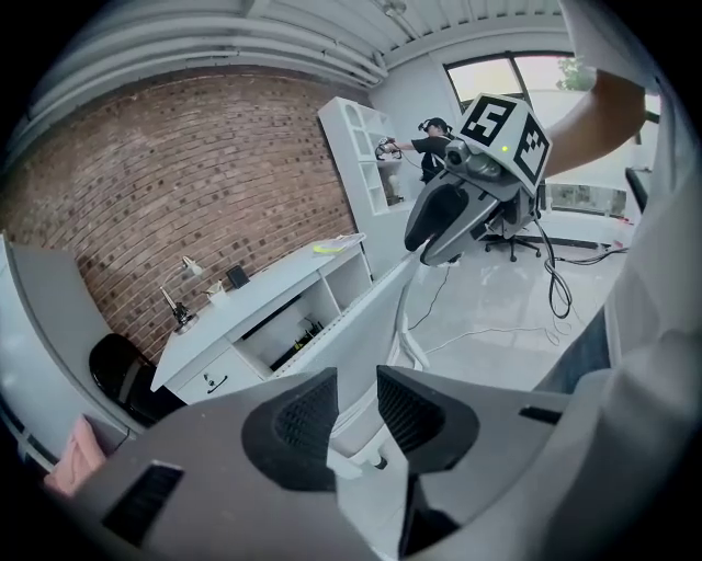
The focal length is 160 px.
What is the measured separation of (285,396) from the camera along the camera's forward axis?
0.064m

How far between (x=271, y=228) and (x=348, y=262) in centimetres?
63.8

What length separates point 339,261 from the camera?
0.878 meters

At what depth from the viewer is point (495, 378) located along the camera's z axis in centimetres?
66.0

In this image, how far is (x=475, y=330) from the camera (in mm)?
965

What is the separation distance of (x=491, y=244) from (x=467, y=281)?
0.952 metres

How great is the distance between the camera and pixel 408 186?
6.649ft

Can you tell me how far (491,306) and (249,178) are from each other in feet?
6.724

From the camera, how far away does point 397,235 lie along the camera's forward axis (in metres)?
1.472

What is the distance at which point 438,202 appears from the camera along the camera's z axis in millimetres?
186

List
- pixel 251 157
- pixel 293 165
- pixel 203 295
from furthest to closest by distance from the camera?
pixel 293 165, pixel 251 157, pixel 203 295

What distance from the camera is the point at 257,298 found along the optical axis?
0.674 meters

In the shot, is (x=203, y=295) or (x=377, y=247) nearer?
(x=203, y=295)

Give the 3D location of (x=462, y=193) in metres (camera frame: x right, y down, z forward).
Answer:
(0.122, -0.100, 0.154)

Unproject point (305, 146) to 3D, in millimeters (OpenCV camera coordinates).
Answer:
(-433, -1223, 1216)

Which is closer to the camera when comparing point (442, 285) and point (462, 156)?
point (462, 156)

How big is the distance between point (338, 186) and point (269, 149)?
0.740 m

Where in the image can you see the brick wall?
(165, 186)
